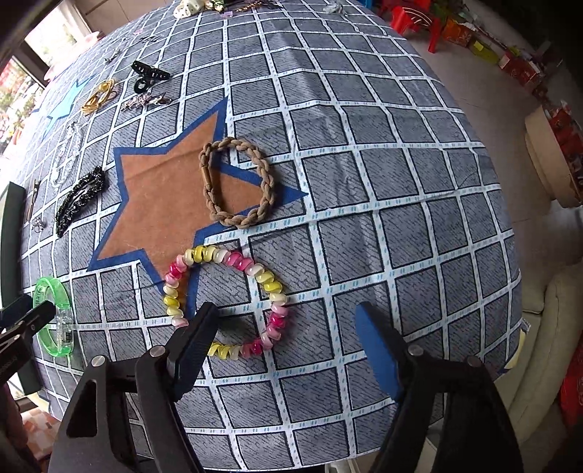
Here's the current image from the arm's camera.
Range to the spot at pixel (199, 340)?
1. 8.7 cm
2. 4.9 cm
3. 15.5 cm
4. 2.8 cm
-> 1
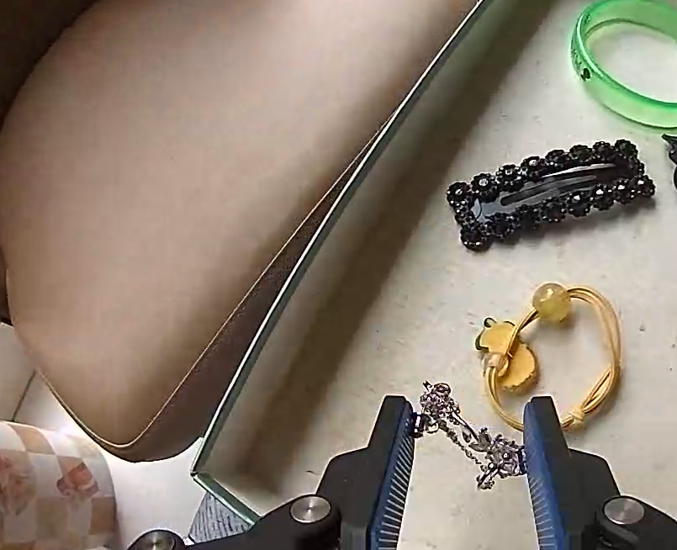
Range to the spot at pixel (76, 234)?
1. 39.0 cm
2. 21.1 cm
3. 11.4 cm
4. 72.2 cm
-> 1
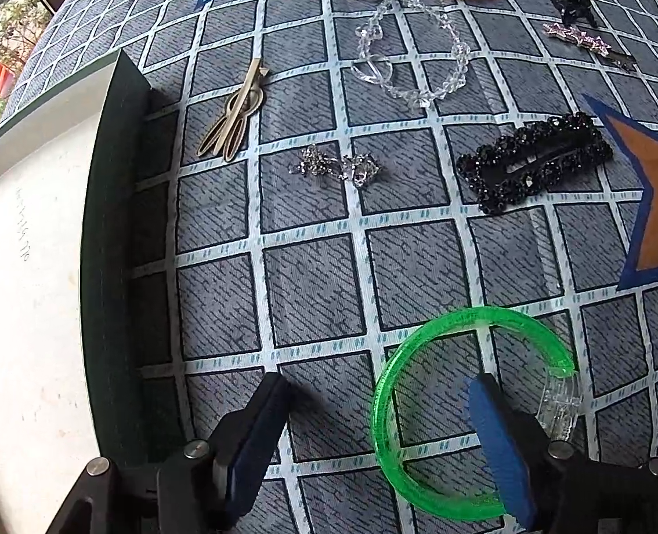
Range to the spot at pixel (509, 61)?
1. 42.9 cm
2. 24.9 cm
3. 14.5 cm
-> 3
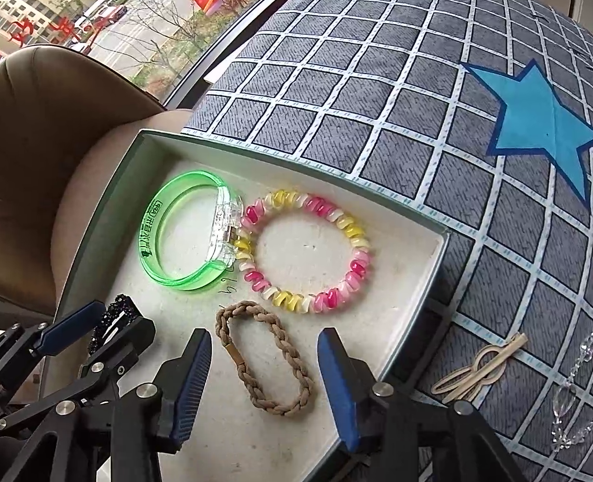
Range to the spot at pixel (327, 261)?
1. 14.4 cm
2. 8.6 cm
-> 1
